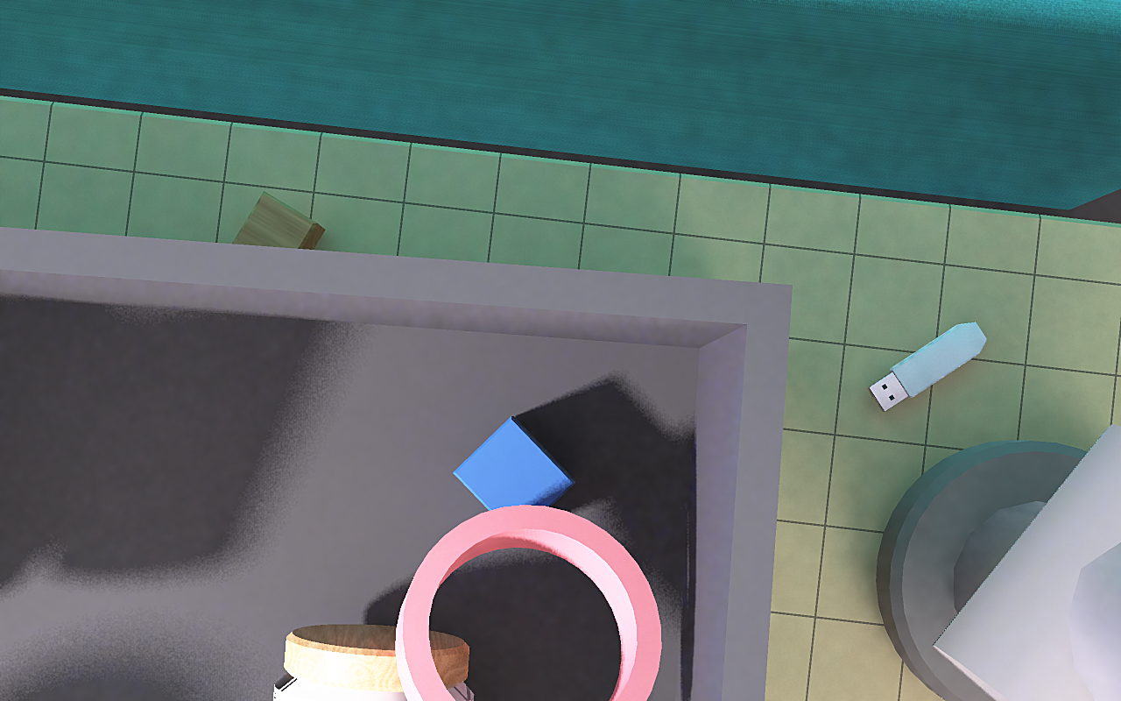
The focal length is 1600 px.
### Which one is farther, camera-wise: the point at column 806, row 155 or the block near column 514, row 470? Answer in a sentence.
Measured from the camera, the farther of the point at column 806, row 155 and the block near column 514, row 470 is the point at column 806, row 155.

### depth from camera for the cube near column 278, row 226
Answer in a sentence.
The camera sees the cube near column 278, row 226 at a depth of 64.0 centimeters.

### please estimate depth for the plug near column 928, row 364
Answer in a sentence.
The camera sees the plug near column 928, row 364 at a depth of 65.5 centimeters.

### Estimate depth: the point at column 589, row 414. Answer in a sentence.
As far as I can tell, the point at column 589, row 414 is 65.9 centimeters from the camera.

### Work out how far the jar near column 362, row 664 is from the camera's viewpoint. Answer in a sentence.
The jar near column 362, row 664 lies at roughly 58.1 centimeters from the camera.

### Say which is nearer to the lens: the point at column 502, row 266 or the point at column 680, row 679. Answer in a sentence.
In the depth comparison of the point at column 502, row 266 and the point at column 680, row 679, the closer one is the point at column 502, row 266.

